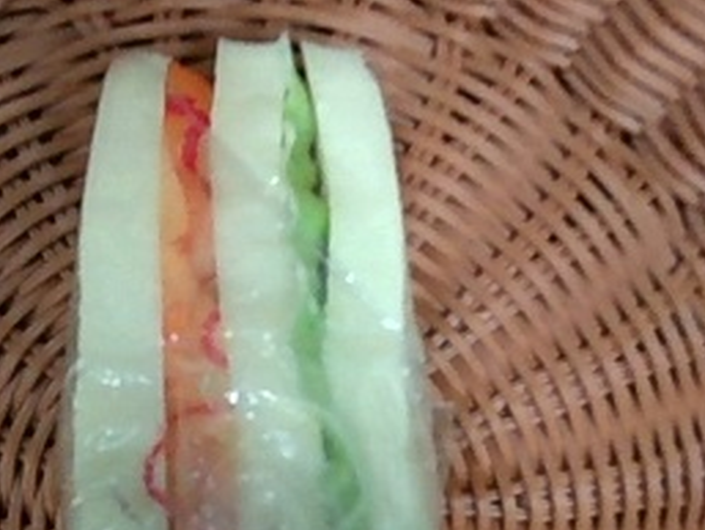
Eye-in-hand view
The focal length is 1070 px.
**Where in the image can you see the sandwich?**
(248, 523)

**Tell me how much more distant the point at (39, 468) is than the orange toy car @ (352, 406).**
This image doesn't seem to have an orange toy car in it.

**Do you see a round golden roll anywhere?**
No

